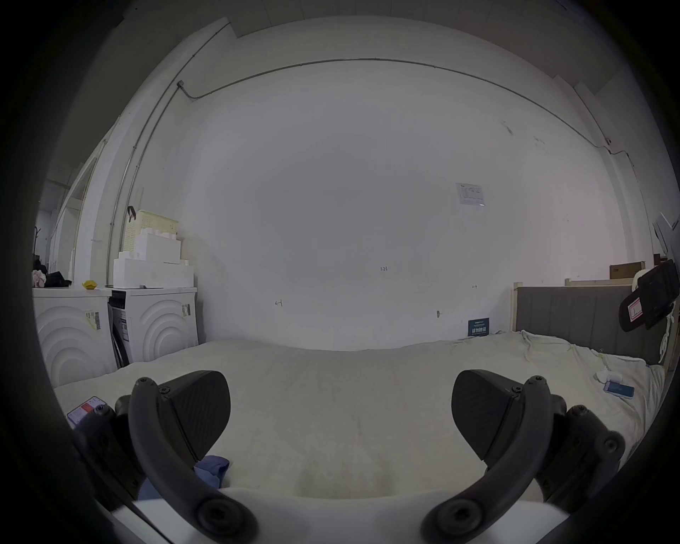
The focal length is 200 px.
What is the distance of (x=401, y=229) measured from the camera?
1.180m

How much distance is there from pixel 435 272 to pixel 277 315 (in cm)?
101.4

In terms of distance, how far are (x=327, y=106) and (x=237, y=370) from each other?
1892mm

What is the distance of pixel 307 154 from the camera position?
125.5 cm

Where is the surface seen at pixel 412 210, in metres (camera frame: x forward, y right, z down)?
(1.182, 0.453, -0.394)

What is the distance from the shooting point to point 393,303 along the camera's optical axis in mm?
1158

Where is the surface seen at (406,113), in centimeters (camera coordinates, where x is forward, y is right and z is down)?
(122.3, 53.0, -128.2)

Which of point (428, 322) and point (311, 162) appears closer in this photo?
point (428, 322)

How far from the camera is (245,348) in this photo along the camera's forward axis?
1019 millimetres

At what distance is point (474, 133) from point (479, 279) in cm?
123.7

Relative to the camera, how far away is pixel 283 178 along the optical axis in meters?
1.257

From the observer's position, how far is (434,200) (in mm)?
1175

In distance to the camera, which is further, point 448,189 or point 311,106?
point 311,106

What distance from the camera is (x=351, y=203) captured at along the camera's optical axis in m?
1.211

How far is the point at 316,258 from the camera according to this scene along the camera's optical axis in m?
1.208

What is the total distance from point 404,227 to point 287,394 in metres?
1.077

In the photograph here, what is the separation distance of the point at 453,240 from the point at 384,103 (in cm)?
123.9

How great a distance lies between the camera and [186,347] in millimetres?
978

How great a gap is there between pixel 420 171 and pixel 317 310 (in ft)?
3.774

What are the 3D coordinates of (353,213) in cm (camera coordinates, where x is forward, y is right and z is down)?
(120.6, 8.2, -36.5)
